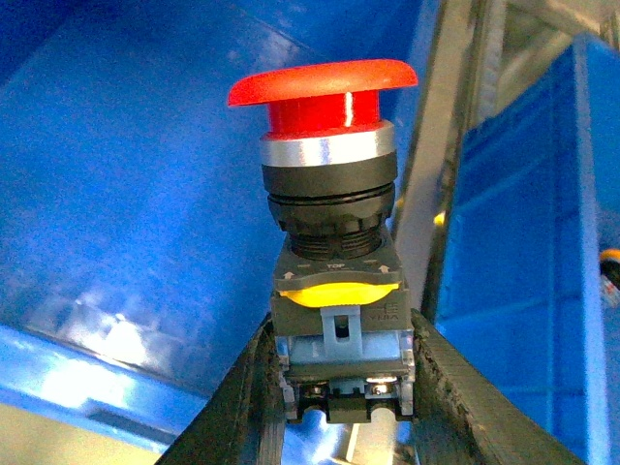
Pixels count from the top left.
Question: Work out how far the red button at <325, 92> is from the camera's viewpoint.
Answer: roughly 65 millimeters

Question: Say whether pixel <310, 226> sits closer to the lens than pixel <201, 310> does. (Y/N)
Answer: Y

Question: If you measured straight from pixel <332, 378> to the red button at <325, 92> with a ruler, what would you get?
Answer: roughly 56 millimeters

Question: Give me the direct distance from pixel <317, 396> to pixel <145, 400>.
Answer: roughly 99 millimeters

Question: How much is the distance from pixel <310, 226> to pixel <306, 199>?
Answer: roughly 5 millimeters

